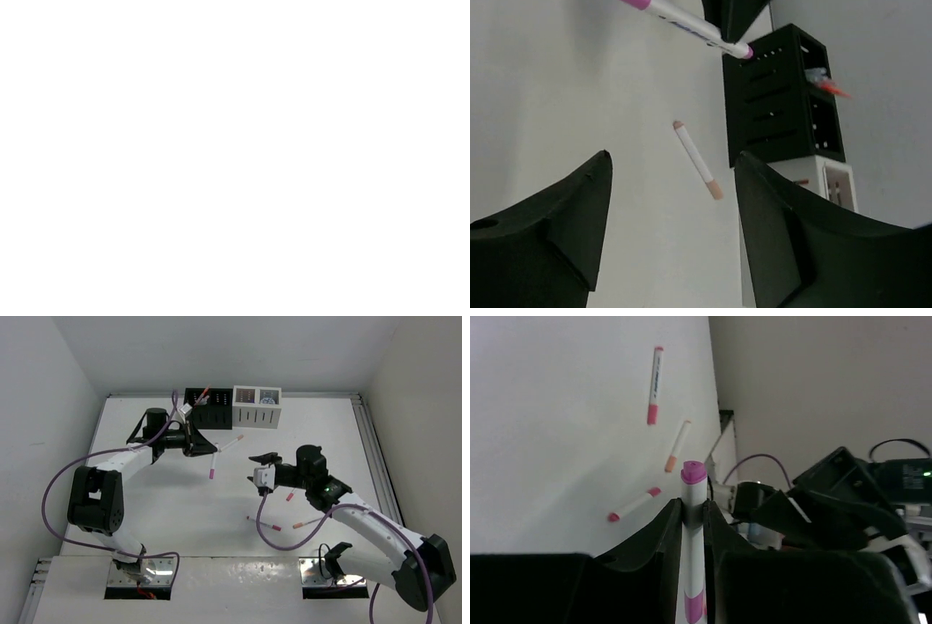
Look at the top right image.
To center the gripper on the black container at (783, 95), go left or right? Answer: Right
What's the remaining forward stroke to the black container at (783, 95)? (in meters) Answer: 0.244 meters
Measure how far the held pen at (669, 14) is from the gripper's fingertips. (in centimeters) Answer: 11.3 centimeters
